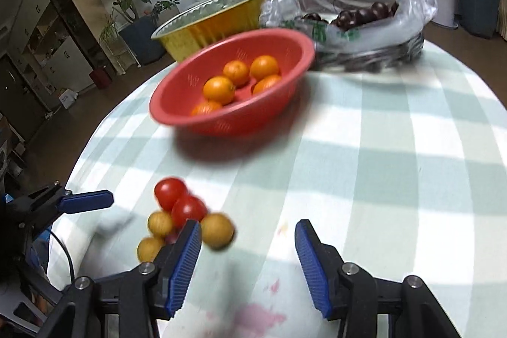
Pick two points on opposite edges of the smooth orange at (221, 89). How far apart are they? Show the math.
Actual size ≈ 3.8 cm
Opposite edges: (204, 84), (234, 94)
Size in pixels = √((234 - 204)² + (94 - 84)²) = 32 px
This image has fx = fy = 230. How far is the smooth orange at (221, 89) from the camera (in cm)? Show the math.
Depth = focal length · actual size / size in pixels = 230 · 3.8 / 32 = 27.3 cm
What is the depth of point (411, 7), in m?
0.138
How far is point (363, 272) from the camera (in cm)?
7.1
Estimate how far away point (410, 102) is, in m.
0.190
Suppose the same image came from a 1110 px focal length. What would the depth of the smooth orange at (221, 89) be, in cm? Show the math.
Depth = focal length · actual size / size in pixels = 1110 · 3.8 / 32 = 131.8 cm
